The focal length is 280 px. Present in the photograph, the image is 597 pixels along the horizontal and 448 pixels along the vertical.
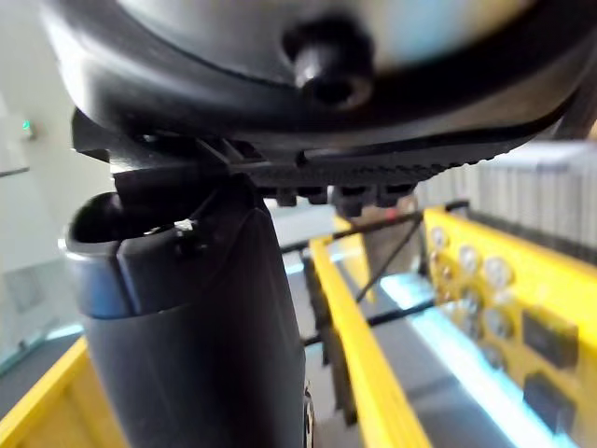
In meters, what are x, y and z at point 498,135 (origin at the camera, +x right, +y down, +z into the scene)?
(0.045, -0.022, 0.064)

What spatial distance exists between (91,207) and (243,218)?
0.115 ft

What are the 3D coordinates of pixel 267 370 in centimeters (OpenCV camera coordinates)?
(-0.9, 3.3, 6.6)

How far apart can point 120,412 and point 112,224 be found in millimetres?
40

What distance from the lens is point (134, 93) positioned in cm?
5.2

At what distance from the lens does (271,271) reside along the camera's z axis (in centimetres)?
6.8

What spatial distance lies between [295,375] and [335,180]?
0.057 metres

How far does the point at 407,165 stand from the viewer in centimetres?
7.5

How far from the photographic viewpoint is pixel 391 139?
6.0 centimetres

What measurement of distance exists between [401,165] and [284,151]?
32 millimetres

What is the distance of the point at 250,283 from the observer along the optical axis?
61 mm

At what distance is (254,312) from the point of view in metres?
0.061

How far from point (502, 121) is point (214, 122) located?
61mm

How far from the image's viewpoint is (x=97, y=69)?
5.1 centimetres

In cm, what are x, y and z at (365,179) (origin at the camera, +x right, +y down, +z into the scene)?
(1.8, -1.5, 8.4)

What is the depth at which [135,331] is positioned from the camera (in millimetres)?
50

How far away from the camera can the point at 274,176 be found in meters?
0.081
